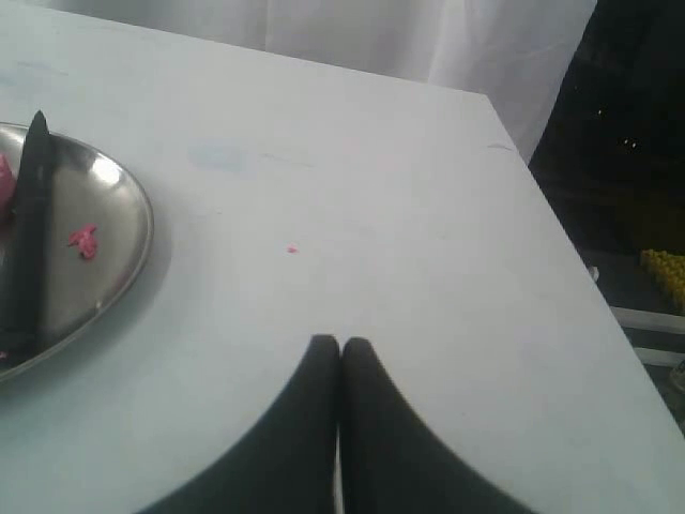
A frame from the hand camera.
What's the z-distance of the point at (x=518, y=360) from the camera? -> Roughly 349 mm.
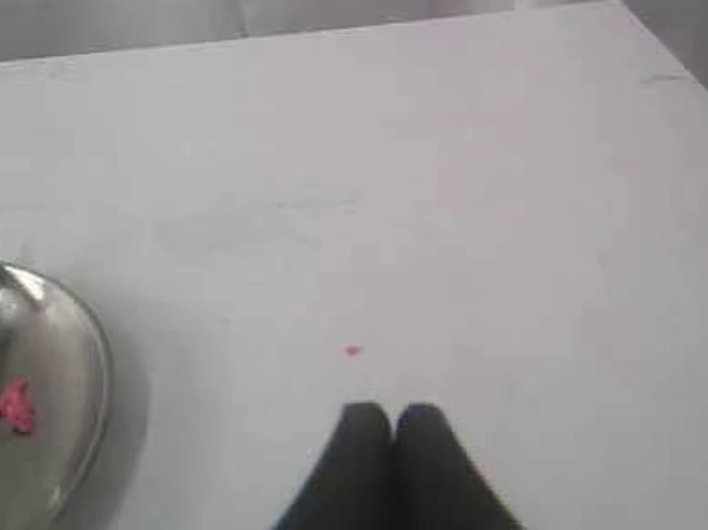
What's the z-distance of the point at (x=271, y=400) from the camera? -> Roughly 382 mm.
